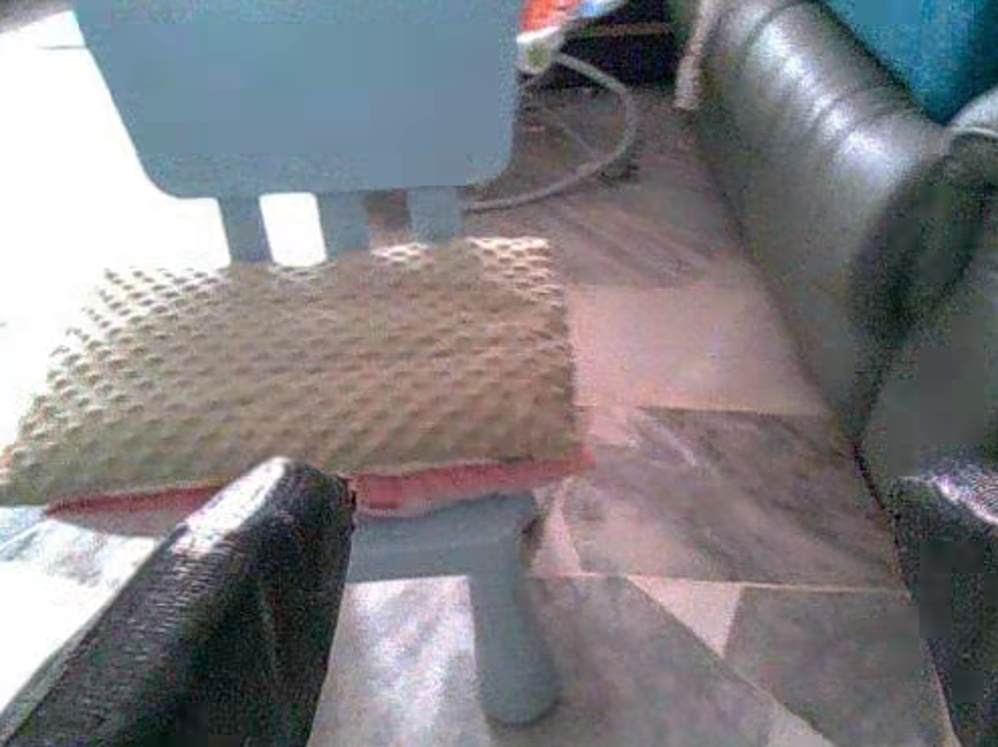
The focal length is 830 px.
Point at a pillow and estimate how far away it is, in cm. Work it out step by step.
Location: (398, 362)
Endpoints: (25, 414), (570, 362)
Apparent size = √((570 - 25)² + (414 - 362)²) = 547 px
Actual size ≈ 41.5 cm
Depth = focal length × actual size / apparent size = 830 × 41.5 / 547 = 63.0 cm
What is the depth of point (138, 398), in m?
0.618
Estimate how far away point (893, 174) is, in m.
0.848
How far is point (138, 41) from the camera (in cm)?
68.2
